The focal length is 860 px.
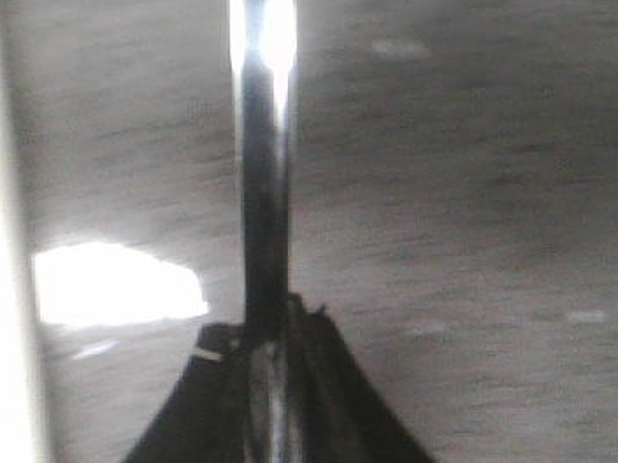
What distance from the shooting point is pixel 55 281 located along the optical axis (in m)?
0.207

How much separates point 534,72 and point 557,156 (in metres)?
0.021

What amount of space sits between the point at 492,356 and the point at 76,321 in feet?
0.335

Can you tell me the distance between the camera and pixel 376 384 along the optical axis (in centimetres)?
21.9

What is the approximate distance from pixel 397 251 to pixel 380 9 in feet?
0.192

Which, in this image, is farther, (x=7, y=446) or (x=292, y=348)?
(x=7, y=446)

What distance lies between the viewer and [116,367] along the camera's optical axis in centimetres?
21.3

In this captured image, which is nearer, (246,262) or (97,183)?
(246,262)

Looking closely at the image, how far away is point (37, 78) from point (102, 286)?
0.172 feet

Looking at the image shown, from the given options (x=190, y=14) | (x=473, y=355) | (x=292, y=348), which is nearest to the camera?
(x=292, y=348)

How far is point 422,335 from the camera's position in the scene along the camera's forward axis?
0.218 meters

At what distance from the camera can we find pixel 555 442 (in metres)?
0.227

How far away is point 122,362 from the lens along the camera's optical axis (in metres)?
0.212

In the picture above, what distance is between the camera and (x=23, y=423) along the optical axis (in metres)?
0.211

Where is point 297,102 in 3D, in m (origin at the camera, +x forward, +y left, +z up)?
(0.204, 0.003, 0.031)

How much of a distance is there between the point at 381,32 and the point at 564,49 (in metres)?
0.044

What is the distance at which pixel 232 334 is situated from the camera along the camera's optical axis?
0.108 meters

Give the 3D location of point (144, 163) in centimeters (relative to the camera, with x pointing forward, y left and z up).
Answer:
(20.4, 3.9, 1.6)

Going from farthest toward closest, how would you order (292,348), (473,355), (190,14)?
(473,355), (190,14), (292,348)

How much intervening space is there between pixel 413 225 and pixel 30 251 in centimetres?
9.2

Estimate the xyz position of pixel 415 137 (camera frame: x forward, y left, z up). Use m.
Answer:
(0.208, -0.025, 0.023)

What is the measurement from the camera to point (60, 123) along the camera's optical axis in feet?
0.656
